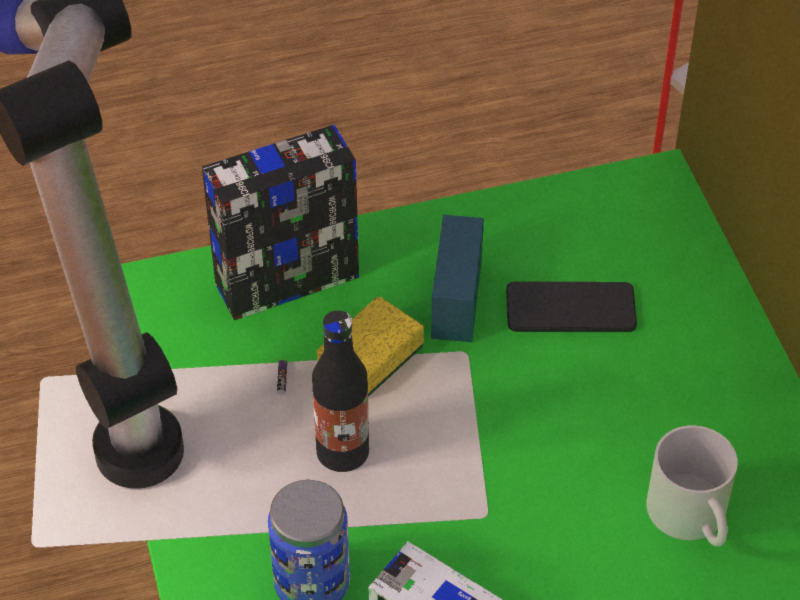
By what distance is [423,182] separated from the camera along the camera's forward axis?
3444mm

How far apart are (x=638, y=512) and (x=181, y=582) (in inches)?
19.92

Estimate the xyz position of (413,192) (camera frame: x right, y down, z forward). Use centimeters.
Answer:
(2.4, -19.4, 342.8)

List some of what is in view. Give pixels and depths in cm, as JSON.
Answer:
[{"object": "battery", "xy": [282, 377], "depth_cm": 220.2}, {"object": "box", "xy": [283, 221], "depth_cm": 217.8}]

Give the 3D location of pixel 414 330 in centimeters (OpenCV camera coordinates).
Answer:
(1.7, 3.6, 221.0)

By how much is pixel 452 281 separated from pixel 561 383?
0.570ft

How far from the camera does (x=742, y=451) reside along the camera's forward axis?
214.8 centimetres

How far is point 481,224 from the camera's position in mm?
2265

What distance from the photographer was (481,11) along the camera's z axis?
3.74 meters

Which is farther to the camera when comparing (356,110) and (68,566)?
(356,110)

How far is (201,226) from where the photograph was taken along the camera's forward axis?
3.38 m

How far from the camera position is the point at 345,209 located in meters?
2.21

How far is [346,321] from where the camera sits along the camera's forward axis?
1.97m

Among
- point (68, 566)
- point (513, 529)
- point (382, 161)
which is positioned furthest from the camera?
point (382, 161)

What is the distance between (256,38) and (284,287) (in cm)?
151.4

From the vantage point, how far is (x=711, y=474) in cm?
210.4

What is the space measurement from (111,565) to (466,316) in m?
0.97

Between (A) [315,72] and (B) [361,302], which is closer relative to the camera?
(B) [361,302]
